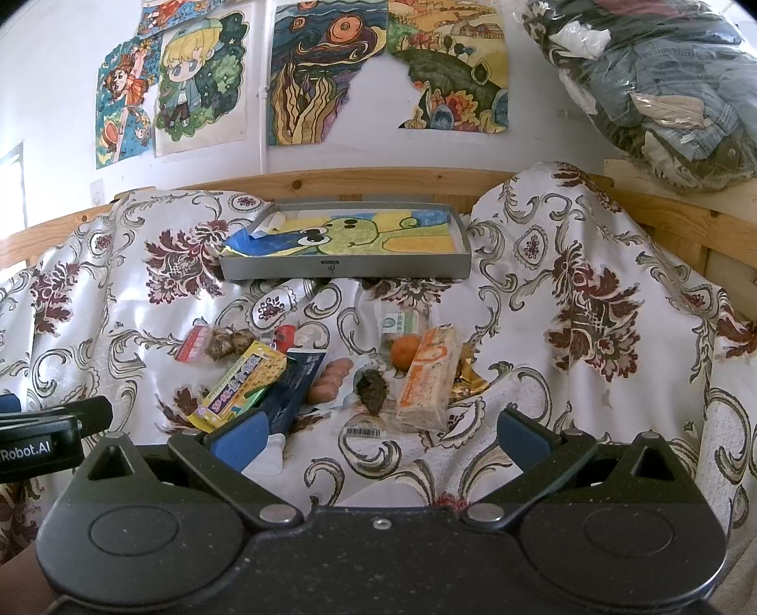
**Which sits closer to the frame's left border: the orange-and-white bar or the dark blue packet at 296,386?**
the dark blue packet

**Sorting the yellow-green packet at 242,386 and the green-labelled sachet at 402,323 by pixel x in ascending order, which comes first, the green-labelled sachet at 402,323 or the yellow-green packet at 242,386?**
the yellow-green packet

**If you widened the canvas to add room next to the orange-and-white bar on the side away from the yellow-green packet at 242,386, which edge would you extend, right or left?**
right

